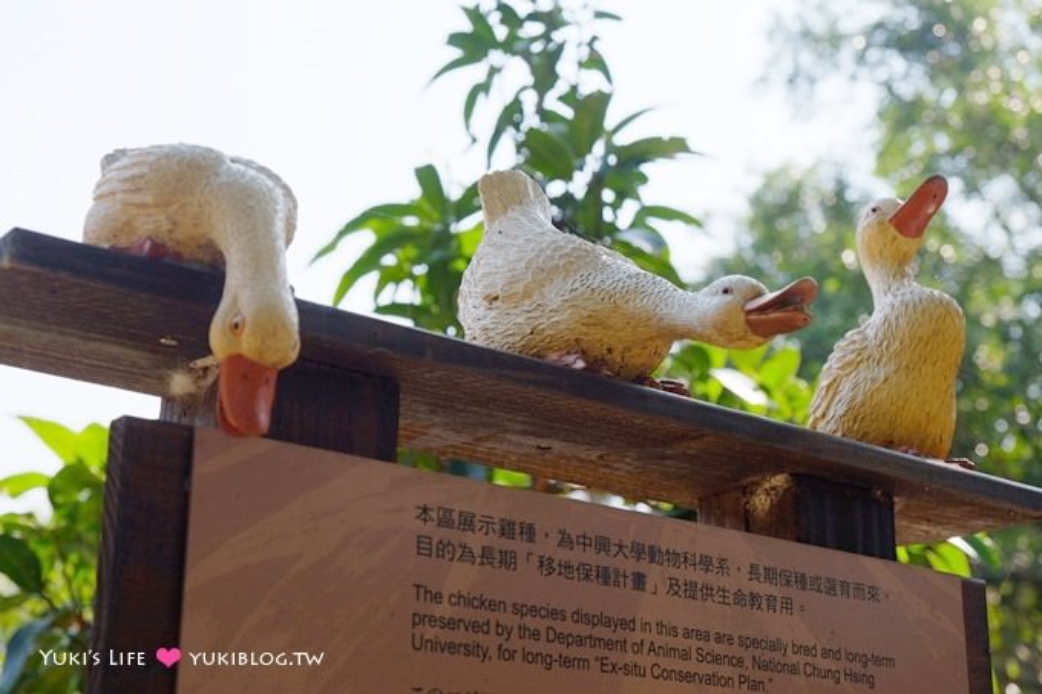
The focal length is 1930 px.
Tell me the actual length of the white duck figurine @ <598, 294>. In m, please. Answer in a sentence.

My estimate is 0.29 metres.

